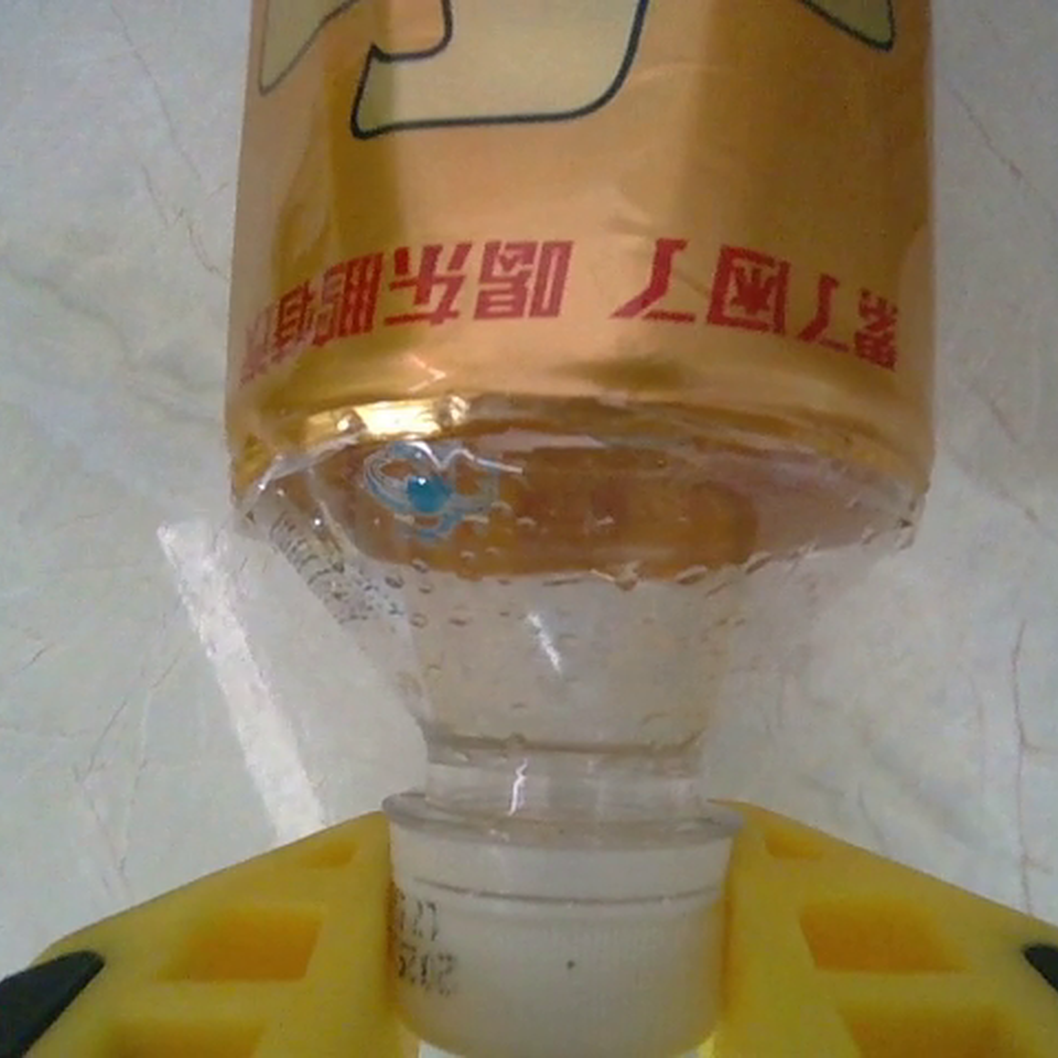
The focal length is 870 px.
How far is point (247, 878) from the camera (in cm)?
7.4
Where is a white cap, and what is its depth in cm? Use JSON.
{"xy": [560, 948], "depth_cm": 6.7}
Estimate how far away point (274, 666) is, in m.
0.128
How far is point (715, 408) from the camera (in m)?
0.065
